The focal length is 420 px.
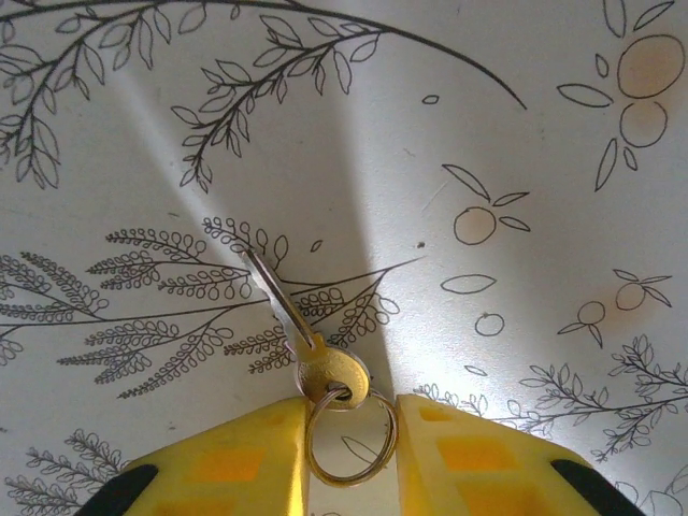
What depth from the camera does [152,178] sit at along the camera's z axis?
76 mm

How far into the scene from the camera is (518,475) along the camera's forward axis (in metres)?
0.062

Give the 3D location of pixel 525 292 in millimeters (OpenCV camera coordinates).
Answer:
(38, 7, 88)

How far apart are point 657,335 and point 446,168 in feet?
0.210

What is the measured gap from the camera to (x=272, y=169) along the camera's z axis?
0.252 feet

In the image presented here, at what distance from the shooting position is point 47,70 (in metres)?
0.069

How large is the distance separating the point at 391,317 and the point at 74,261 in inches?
2.48

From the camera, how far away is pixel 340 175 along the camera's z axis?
0.078 m

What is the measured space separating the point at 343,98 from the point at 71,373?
7.8 centimetres

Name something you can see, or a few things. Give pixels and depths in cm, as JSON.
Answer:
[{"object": "key", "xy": [290, 317], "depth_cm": 8.5}]

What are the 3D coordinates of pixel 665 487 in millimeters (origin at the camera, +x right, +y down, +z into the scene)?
(83, 60, 109)

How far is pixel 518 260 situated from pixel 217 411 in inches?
2.83

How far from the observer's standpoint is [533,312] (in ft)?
0.295

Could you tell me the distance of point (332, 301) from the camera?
0.086 metres

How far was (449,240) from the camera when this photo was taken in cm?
8.4
